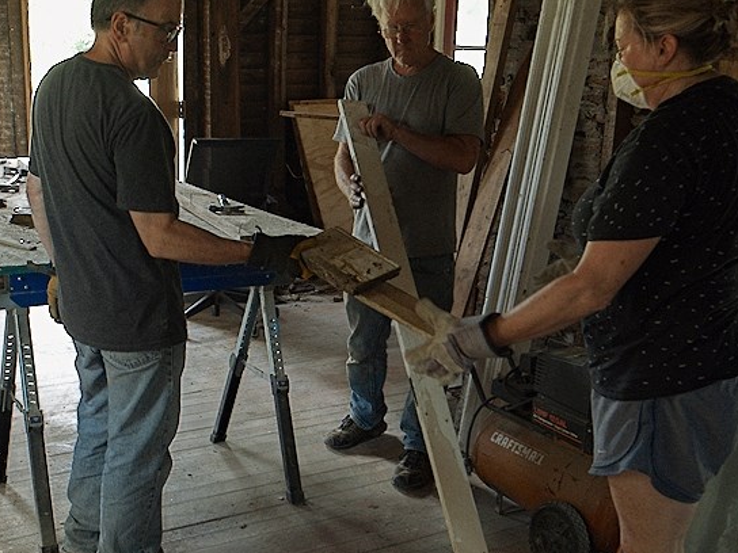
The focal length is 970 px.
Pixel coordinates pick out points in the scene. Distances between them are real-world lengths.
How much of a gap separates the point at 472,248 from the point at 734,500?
2.03 metres

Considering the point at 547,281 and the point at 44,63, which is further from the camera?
the point at 44,63

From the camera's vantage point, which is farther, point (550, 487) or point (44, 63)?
point (44, 63)

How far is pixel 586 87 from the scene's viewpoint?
369cm

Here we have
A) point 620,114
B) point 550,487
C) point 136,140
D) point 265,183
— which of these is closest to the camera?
point 136,140

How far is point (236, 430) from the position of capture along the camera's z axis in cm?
386

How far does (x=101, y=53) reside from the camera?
2.20m

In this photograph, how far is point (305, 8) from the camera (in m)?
6.92

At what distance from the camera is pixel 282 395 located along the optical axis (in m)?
3.25

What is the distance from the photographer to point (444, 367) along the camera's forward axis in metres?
1.90

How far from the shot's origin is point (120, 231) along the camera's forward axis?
220 centimetres

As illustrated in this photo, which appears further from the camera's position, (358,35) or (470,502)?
(358,35)

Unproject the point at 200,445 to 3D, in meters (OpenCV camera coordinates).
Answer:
(-0.65, 0.65, 3.69)

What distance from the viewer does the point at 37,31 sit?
6.30 meters

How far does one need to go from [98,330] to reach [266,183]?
4.01m

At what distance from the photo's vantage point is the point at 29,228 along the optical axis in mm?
3097

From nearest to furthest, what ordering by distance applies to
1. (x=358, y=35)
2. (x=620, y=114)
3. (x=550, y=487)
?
(x=550, y=487) < (x=620, y=114) < (x=358, y=35)

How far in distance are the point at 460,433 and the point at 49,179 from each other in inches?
73.9

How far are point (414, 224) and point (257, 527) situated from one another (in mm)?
1129

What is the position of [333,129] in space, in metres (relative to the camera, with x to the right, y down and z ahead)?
(-0.25, -0.99, 6.64)

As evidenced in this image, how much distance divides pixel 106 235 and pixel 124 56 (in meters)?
0.41

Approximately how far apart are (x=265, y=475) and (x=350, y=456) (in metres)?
0.37

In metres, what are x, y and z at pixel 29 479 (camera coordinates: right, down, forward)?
(-1.20, 0.71, 3.31)
